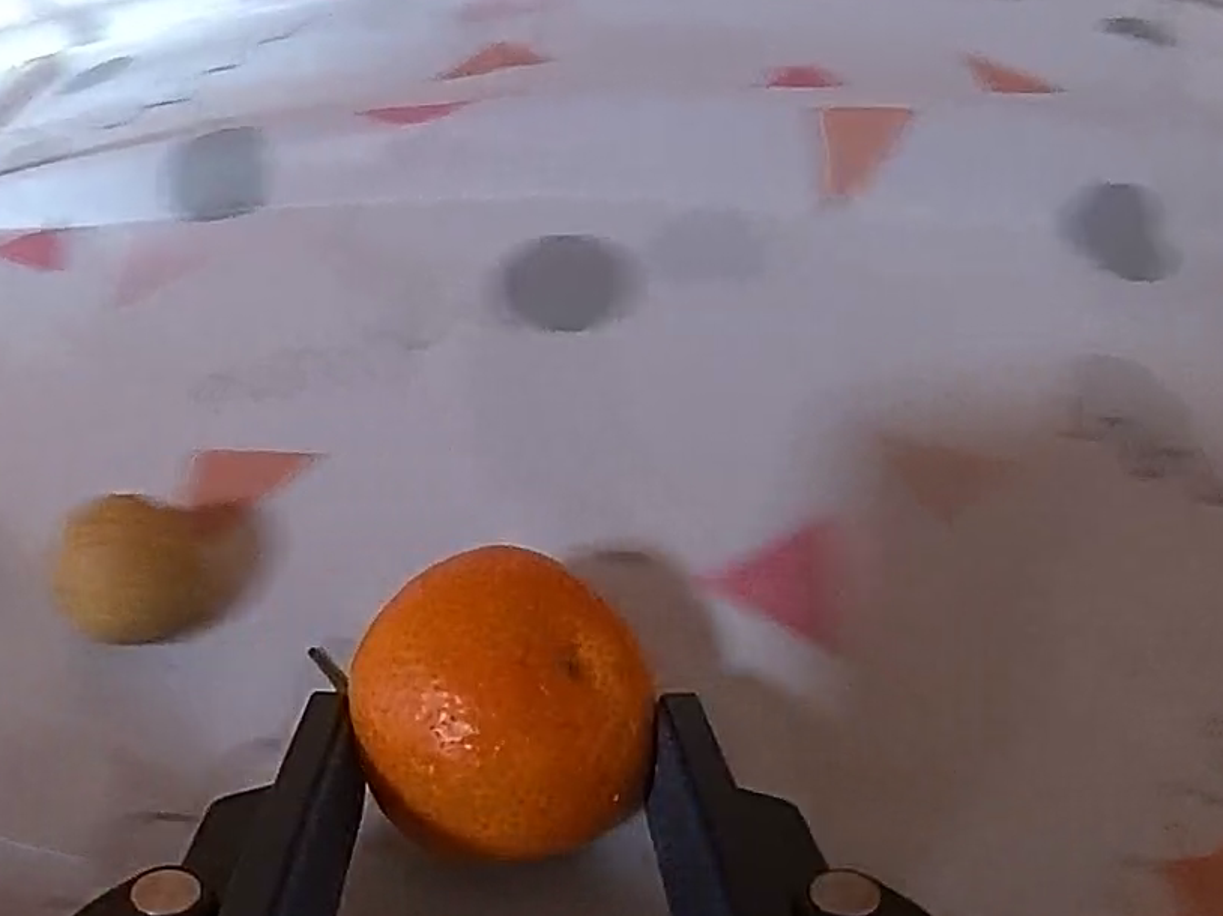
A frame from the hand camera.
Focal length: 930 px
Question: left or right: which way should the tan round fruit at (x=140, y=572) move to be centred horizontally in the shot?
[a] left
[b] right
Answer: b

Question: Is the loose orange at (x=508, y=700) narrow enough for the jaws at an opening of 0.6 inches?
[a] No
[b] Yes
Answer: a

Question: I need the loose orange at (x=508, y=700) at the tan round fruit at (x=140, y=572). Do I move it left or right in the picture?
[a] left
[b] right
Answer: a

